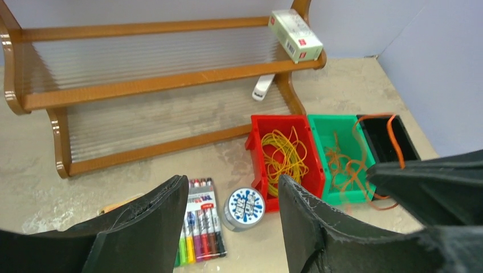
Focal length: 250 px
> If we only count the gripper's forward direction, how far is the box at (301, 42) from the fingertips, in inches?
13.2
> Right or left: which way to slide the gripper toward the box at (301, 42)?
right
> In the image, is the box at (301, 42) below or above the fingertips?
above
